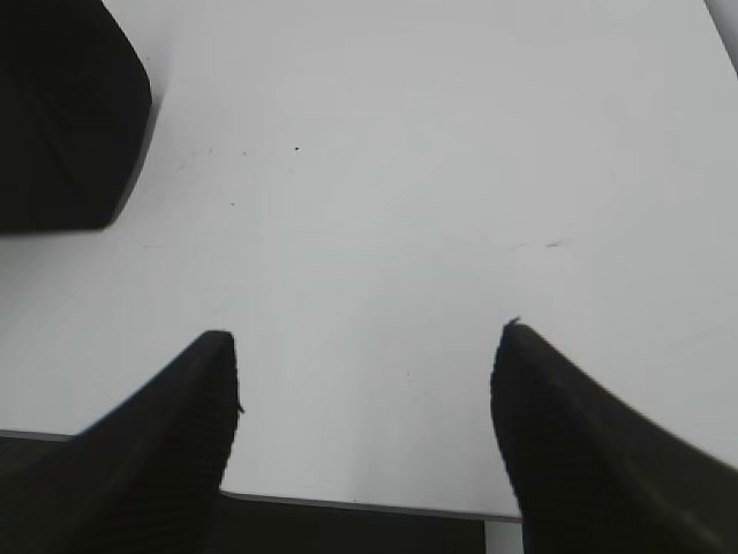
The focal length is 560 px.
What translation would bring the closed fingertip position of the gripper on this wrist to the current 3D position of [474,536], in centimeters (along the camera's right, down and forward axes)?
(5.5, 12.0, 17.5)

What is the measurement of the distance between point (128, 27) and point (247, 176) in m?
0.239

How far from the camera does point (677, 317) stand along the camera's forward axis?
0.352m

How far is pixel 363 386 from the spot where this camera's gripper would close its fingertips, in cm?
22.3

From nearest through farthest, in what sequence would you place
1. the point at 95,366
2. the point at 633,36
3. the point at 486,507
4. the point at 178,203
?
the point at 486,507 < the point at 95,366 < the point at 178,203 < the point at 633,36

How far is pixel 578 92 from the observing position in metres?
0.467

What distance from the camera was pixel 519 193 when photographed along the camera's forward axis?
0.413 meters

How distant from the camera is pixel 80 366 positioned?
355mm

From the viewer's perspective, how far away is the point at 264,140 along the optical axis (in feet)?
1.497

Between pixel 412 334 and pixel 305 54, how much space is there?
0.293 meters

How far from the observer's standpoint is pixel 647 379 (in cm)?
33.1

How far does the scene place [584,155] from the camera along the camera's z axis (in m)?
0.430

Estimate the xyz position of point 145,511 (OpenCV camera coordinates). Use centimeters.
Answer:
(-3.0, 3.3, 7.5)

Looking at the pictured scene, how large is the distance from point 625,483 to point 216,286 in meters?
0.343

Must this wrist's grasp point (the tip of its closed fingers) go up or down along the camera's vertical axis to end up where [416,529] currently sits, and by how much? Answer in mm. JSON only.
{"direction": "down", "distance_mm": 118}

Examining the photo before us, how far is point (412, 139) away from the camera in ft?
1.474

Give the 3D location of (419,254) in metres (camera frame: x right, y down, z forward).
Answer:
(0.033, -0.001, 0.388)

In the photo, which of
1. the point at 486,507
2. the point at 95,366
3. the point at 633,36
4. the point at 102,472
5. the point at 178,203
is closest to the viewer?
the point at 102,472

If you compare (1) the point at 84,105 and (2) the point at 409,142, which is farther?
(2) the point at 409,142

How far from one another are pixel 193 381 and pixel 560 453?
60 mm

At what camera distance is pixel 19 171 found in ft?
1.209

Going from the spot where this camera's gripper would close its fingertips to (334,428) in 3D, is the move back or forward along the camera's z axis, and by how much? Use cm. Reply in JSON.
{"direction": "forward", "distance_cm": 20.4}

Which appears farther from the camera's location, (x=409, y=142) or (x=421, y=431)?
(x=409, y=142)

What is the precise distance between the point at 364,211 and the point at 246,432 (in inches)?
6.75

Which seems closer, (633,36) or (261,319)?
(261,319)

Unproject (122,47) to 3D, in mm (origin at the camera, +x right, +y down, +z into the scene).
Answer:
(-180, -150, 412)

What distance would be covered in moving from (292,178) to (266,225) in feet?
0.154
